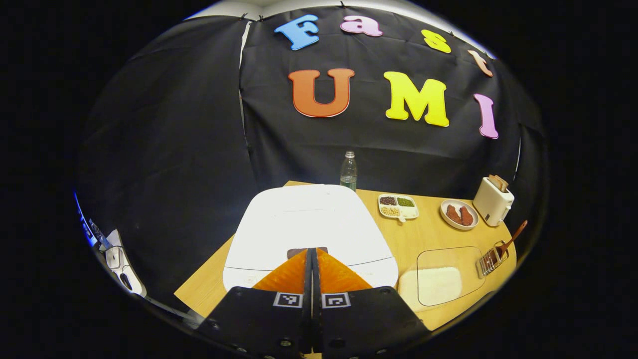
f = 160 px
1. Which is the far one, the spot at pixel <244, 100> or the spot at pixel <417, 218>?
The spot at pixel <244, 100>
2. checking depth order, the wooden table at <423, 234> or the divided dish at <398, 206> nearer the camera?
The wooden table
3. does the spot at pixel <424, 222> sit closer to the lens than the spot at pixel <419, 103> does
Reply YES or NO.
YES
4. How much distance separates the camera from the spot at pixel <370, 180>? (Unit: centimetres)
77.3 centimeters
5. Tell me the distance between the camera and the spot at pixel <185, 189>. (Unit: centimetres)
53.0 centimeters
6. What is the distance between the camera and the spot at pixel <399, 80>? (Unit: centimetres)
51.9 centimeters
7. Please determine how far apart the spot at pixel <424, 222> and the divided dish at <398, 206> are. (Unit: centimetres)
13.2 centimeters
